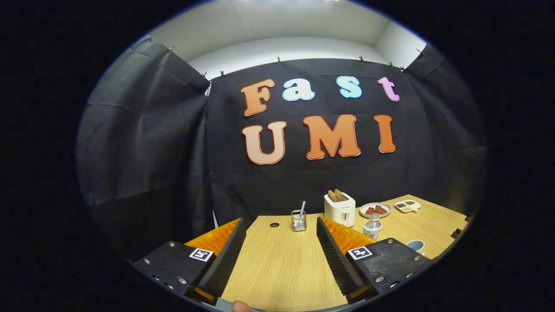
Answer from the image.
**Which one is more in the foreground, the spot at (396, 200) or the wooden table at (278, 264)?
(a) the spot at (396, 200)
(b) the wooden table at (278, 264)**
(b) the wooden table at (278, 264)

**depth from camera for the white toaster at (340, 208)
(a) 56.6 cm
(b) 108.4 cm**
(a) 56.6 cm

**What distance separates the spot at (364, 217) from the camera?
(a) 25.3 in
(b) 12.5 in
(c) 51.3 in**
(a) 25.3 in

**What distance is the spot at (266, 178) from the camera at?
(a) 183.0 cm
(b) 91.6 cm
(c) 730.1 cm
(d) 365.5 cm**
(b) 91.6 cm

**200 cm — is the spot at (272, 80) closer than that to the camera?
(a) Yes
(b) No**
(a) Yes

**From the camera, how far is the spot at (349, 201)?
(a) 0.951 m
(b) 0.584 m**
(b) 0.584 m

